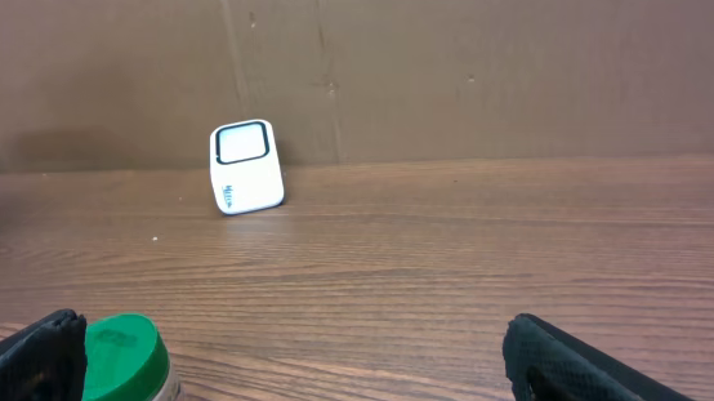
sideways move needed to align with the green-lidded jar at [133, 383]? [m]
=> Close to 0.093 m left.
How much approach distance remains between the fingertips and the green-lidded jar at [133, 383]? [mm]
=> Estimated 86 mm.
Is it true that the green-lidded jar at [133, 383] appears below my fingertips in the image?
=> Yes.
